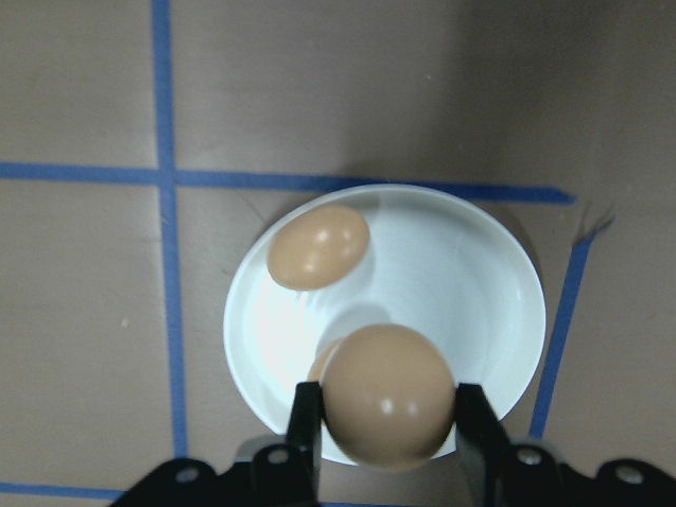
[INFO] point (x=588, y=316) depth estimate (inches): 11.8
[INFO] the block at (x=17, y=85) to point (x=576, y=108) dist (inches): not in the image
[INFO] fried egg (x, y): fried egg not visible
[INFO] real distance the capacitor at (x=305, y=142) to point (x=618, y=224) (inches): not in this picture
